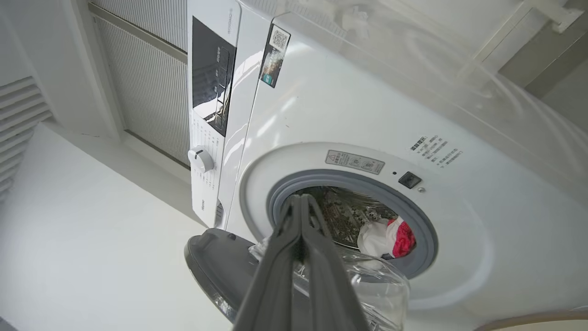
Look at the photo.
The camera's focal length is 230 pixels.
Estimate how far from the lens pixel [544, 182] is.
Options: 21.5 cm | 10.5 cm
21.5 cm
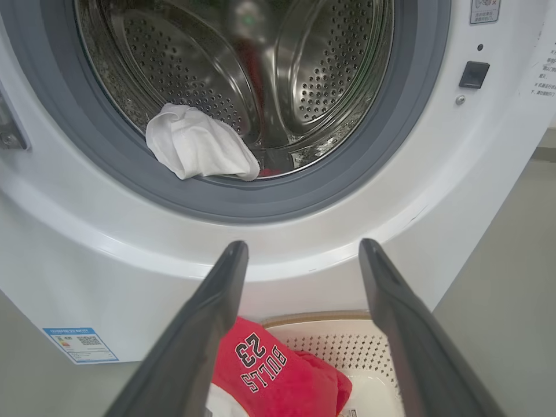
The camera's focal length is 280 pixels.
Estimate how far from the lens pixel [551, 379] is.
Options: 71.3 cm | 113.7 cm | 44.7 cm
44.7 cm
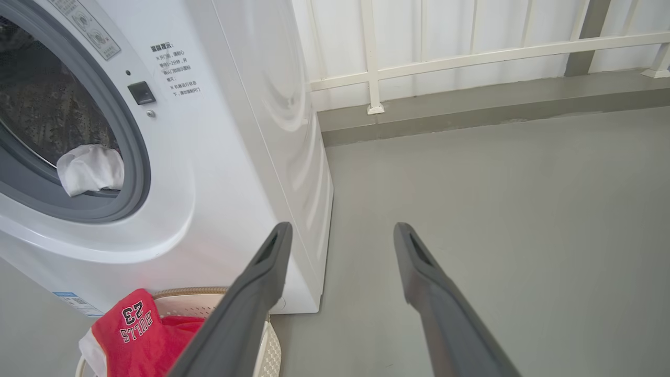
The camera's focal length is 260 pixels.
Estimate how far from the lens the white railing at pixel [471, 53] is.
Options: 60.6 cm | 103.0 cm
103.0 cm
